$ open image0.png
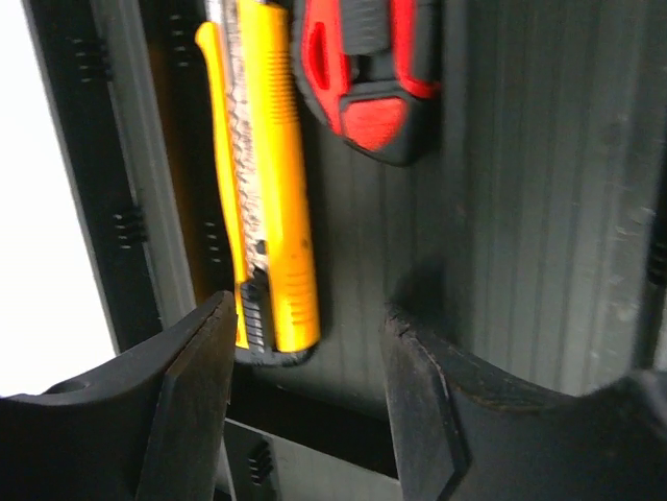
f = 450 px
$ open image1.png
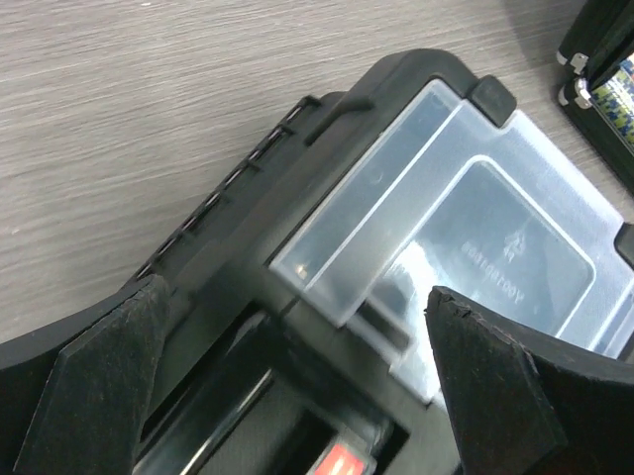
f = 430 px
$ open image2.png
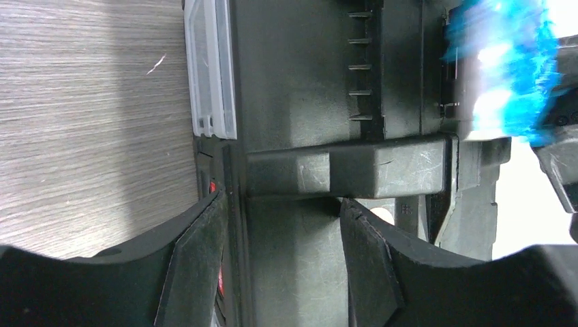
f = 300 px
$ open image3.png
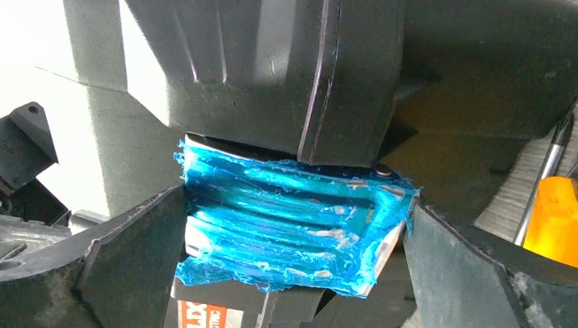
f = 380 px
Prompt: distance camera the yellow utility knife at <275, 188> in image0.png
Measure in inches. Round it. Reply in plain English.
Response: The yellow utility knife at <275, 188> in image0.png sits 6 inches from the camera.

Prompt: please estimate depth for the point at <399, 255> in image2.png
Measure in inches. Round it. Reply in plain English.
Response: The distance between the camera and the point at <399, 255> in image2.png comes out to 3 inches.

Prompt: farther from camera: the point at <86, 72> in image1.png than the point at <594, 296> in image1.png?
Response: yes

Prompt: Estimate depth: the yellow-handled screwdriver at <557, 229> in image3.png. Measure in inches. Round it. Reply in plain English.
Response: The estimated depth of the yellow-handled screwdriver at <557, 229> in image3.png from the camera is 5 inches.

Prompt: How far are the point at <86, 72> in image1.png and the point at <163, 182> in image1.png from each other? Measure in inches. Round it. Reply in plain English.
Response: The actual distance between the point at <86, 72> in image1.png and the point at <163, 182> in image1.png is close to 4 inches.

